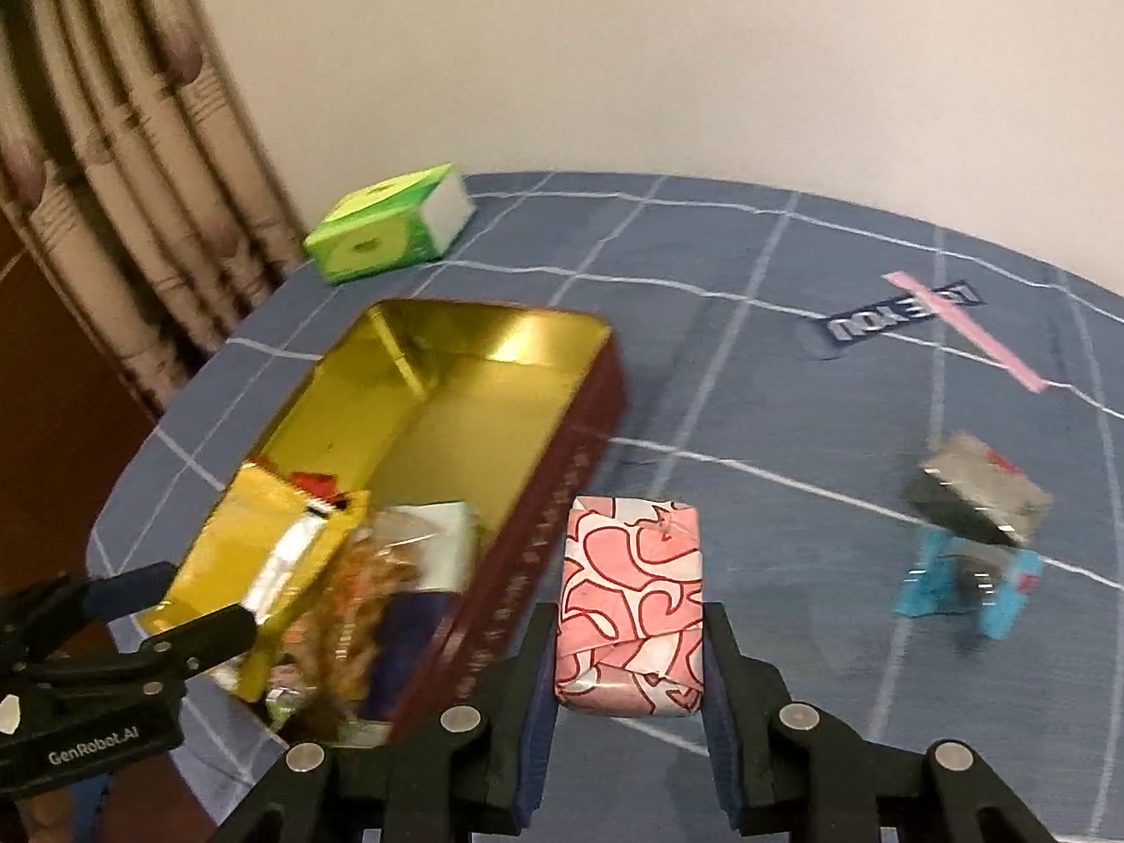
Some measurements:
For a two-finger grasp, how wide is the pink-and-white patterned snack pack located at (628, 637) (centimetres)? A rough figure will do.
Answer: It measures about 3 centimetres.
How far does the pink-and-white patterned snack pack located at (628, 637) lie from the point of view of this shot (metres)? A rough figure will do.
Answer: I'd estimate 0.10 metres.
